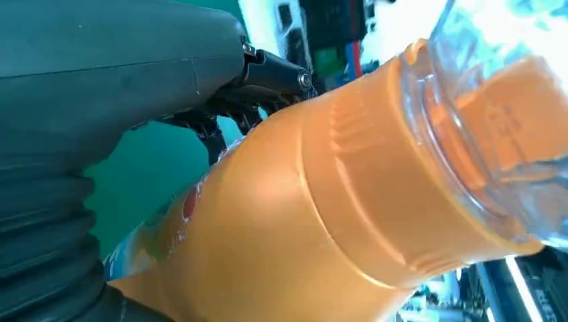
Measured from the camera, the spot at pixel (123, 148) is 34.5 cm away.
